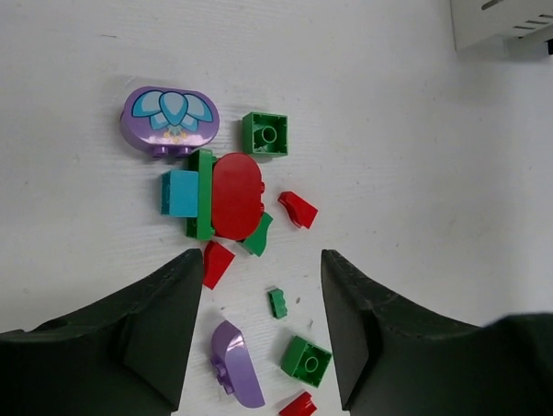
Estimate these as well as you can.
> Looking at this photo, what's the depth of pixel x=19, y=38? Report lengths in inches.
8.9in.
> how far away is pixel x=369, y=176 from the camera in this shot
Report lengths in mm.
360mm.
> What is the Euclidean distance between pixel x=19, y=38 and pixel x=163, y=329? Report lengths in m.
0.231m.
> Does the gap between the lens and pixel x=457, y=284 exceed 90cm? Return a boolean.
False
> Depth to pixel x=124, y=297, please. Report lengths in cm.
9.3cm.
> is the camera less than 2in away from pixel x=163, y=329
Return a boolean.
False
